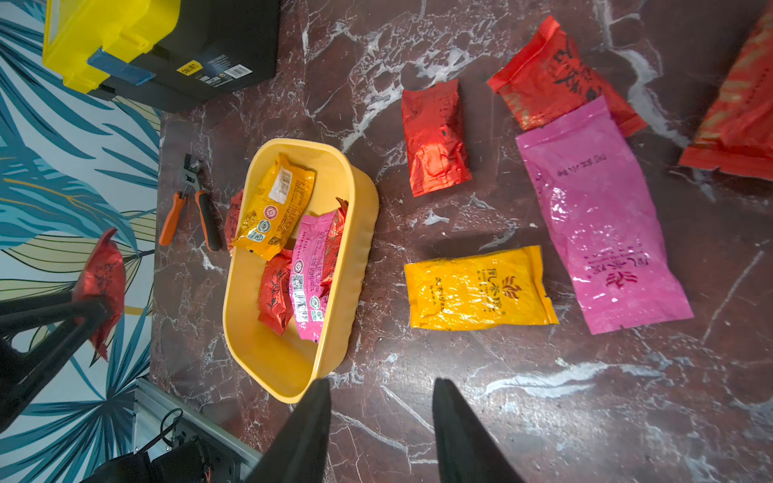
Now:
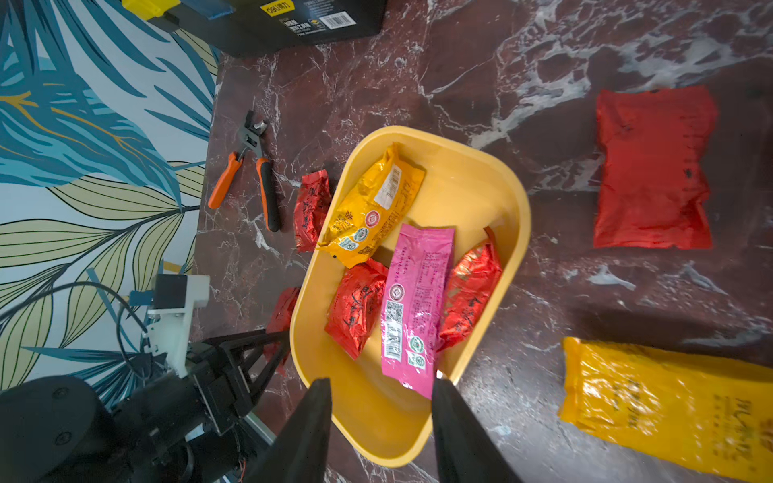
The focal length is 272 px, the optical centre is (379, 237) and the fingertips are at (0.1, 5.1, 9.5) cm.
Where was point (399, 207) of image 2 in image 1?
[296, 202]
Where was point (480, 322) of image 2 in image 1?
[337, 263]
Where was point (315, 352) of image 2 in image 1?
[250, 339]
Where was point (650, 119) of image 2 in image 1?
[425, 104]
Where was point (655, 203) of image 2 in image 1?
[434, 156]
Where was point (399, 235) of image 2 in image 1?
[302, 224]
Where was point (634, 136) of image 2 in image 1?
[418, 116]
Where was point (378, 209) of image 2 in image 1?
[275, 204]
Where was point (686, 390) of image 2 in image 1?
[463, 273]
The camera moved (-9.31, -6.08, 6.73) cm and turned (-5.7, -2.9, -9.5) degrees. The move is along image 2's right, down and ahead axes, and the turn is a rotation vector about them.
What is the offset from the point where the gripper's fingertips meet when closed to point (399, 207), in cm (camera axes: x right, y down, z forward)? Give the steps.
Same point in image 1: (296, 202)
Lens distortion: small
Without the rotation = (296, 202) rotated by (5.7, 2.9, 9.5) degrees = (318, 163)
Disparity in x = 318 - 399 = -81 px
Pixels from centre = 318 - 379 = -61 px
Depth = (focal length · move right - pixels from centre · move ahead) / disparity = (272 · (-9.31) - (-61) · 6.73) / (-81) = (-2532.32 - (-410.53)) / (-81) = -2121.79 / (-81) = 26.2 cm
Right of the camera ≈ 2.0 cm
Down from the camera ≈ -2.6 cm
Offset = (right, down, depth) - fingertips = (2.0, -2.6, 26.2) - (0.1, 5.1, 9.5) = (1.9, -7.7, 16.7) cm
Between the fingers? no
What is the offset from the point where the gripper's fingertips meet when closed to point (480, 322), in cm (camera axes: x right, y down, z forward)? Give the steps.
Same point in image 1: (337, 263)
Lens distortion: small
Without the rotation = (337, 263) rotated by (5.7, 2.9, 9.5) degrees = (350, 230)
Disparity in x = 350 - 480 = -130 px
Pixels from centre = 350 - 379 = -29 px
Depth = (focal length · move right - pixels from centre · move ahead) / disparity = (272 · (-9.31) - (-29) · 6.73) / (-130) = (-2532.32 - (-195.17)) / (-130) = -2337.15 / (-130) = 18.0 cm
Right of the camera ≈ 6.7 cm
Down from the camera ≈ 5.3 cm
Offset = (right, down, depth) - fingertips = (6.7, 5.3, 18.0) - (0.1, 5.1, 9.5) = (6.6, 0.2, 8.5) cm
Between the fingers? no
